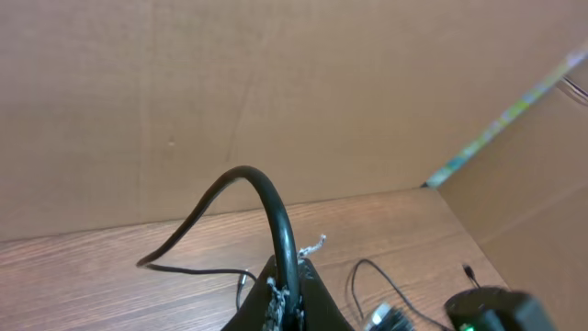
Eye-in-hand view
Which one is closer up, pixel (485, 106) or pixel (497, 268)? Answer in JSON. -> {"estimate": "pixel (485, 106)"}
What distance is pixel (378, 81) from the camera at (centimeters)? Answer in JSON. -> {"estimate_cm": 52.0}
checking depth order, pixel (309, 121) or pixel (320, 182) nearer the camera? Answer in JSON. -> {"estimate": "pixel (309, 121)"}
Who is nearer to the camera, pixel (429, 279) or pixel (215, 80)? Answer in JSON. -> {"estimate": "pixel (215, 80)"}
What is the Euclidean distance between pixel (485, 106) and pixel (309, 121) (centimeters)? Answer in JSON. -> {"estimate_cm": 47.4}
